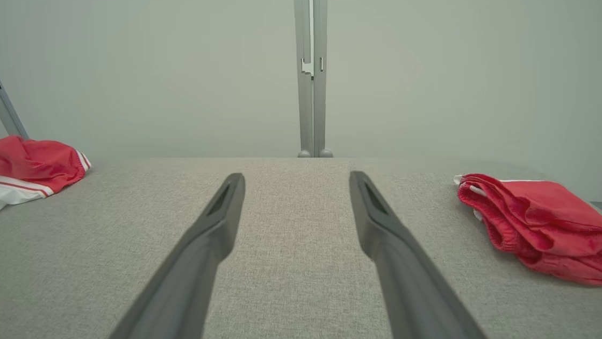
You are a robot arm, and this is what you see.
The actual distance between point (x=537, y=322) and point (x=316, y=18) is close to 66 centimetres.
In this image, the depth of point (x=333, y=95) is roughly 72 centimetres.
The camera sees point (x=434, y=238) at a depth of 30 centimetres.
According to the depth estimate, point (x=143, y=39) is 67 centimetres from the camera.
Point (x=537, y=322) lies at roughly 22 centimetres from the camera.
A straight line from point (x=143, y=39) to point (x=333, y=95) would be 53 centimetres long.
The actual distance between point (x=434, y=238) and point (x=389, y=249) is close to 26 centimetres.
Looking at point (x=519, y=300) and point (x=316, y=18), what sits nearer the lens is point (x=519, y=300).
